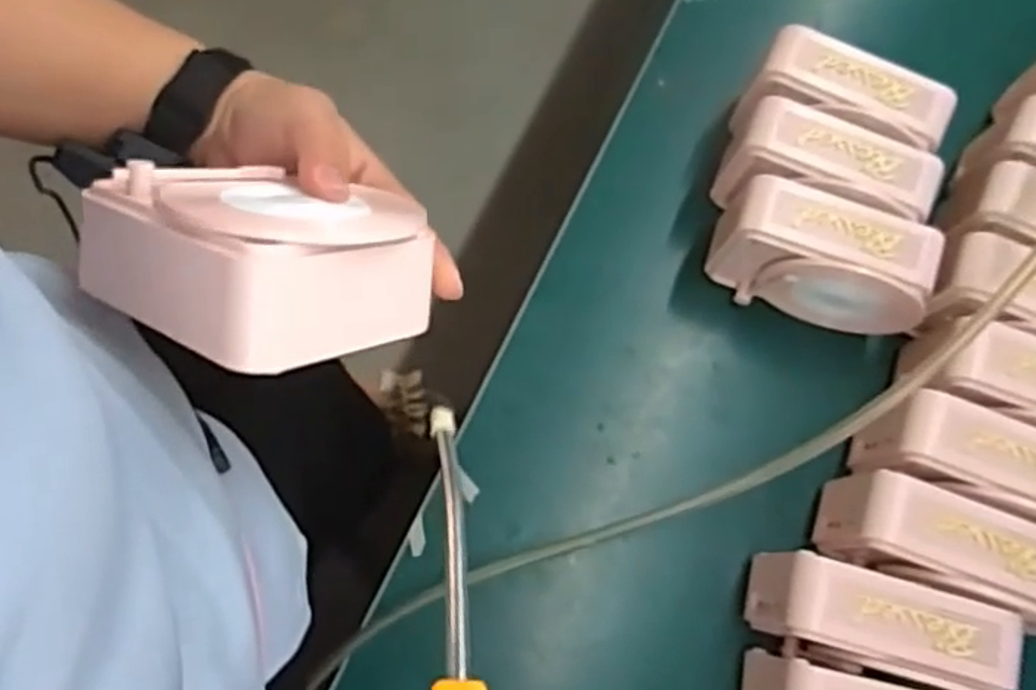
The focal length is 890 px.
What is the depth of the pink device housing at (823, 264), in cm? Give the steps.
Endpoints: (716, 225), (929, 296)
Physical size ≈ 15.1 cm
Size in the image = √((929 - 716)² + (296 - 225)²) = 225 px
Depth = focal length × physical size / size in the image = 890 × 15.1 / 225 = 59.7 cm
